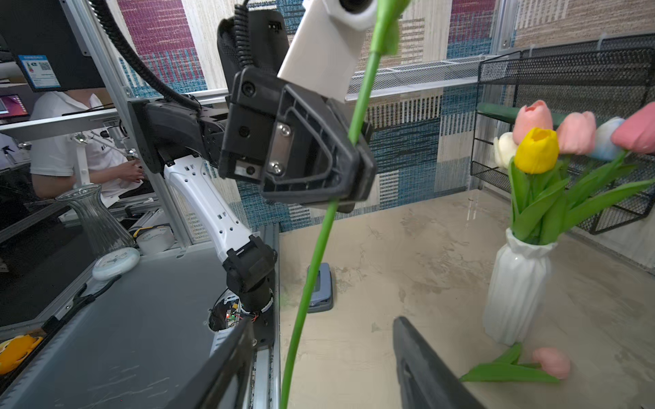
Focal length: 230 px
Question: Suppose the fingertips of the gripper sit at the origin. Along the camera axes, x right, y up, z backward, where is the white vase, in millimetres?
Answer: (269, -32, -217)

Question: camera frame (x right, y up, z backward): where is the bloom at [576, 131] relative to the fingertip point, in millimetres?
Answer: (267, 121, -148)

